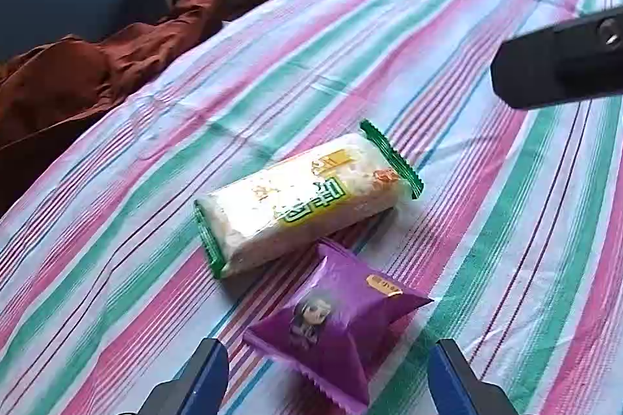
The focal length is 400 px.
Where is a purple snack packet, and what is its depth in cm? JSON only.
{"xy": [336, 326], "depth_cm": 14.1}
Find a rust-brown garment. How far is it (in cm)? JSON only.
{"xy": [31, 110], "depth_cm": 30.7}
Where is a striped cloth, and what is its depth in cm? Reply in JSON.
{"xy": [531, 240], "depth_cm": 18.3}
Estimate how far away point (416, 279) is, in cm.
18.0
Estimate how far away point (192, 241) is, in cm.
20.5
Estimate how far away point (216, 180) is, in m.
0.227
